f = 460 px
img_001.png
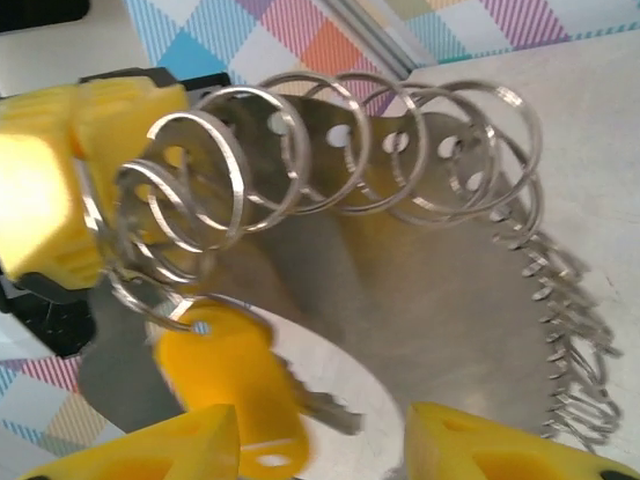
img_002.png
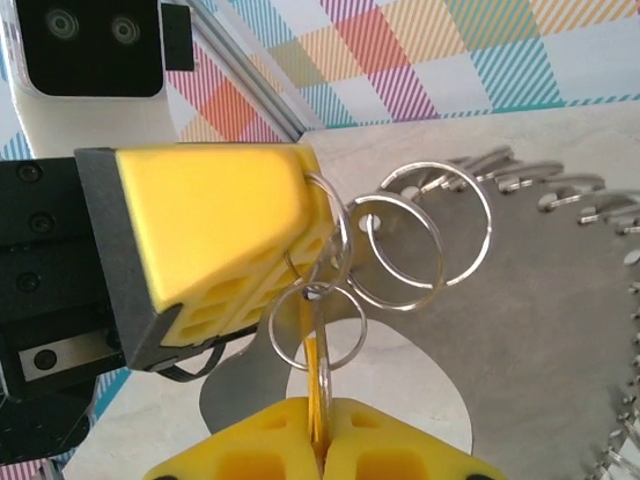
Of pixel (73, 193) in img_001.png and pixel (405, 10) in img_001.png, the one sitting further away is pixel (405, 10) in img_001.png.
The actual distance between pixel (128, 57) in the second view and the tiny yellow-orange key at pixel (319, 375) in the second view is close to 0.12 m.
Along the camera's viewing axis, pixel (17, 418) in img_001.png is 0.74 m out.
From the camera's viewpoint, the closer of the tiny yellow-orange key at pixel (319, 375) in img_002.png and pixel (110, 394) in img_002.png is the tiny yellow-orange key at pixel (319, 375) in img_002.png.
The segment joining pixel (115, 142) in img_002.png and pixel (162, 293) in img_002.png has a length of 0.09 m.
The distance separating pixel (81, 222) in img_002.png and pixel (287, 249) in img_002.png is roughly 0.08 m.
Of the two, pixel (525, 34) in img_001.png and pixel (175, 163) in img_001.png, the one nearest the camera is pixel (175, 163) in img_001.png.
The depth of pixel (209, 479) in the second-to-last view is 0.07 m.
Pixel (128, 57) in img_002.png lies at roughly 0.15 m from the camera.
